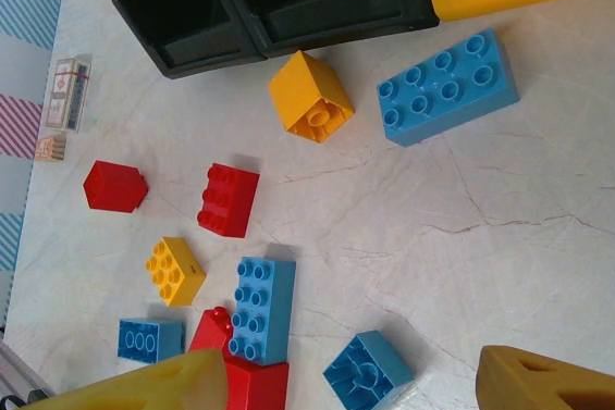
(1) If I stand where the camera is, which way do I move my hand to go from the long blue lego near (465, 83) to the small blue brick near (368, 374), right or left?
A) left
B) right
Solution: A
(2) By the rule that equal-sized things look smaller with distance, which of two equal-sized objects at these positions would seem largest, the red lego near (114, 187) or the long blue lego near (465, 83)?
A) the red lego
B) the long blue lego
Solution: B
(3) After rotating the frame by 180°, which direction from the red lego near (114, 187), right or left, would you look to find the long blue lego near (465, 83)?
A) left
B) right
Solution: A
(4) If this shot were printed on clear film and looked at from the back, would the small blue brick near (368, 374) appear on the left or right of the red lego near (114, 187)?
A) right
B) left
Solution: B
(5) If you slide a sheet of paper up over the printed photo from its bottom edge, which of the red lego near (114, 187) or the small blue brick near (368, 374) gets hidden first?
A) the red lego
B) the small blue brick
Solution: B
